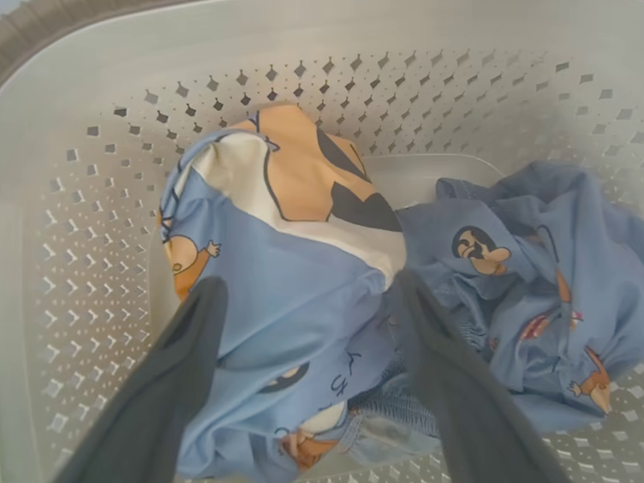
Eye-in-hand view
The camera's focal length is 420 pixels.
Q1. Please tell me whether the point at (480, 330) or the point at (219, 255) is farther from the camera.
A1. the point at (480, 330)

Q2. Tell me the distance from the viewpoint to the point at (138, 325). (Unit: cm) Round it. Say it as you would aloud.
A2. twenty centimetres

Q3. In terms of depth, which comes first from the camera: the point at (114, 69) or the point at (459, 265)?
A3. the point at (114, 69)

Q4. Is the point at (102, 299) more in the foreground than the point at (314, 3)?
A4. no

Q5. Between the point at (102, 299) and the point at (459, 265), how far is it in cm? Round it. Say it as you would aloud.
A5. sixteen centimetres

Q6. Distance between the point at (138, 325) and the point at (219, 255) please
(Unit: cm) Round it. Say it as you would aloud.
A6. seven centimetres

